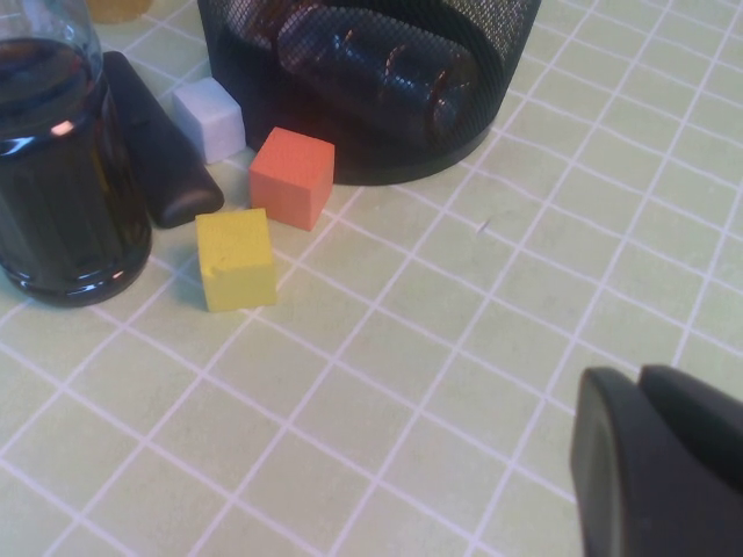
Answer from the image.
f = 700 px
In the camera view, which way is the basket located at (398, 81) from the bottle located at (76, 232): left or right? Right
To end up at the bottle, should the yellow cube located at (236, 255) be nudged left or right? Left
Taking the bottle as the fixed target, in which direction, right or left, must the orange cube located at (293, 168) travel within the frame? Left
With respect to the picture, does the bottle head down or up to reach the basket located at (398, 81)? Up
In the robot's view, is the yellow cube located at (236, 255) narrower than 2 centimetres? Nope
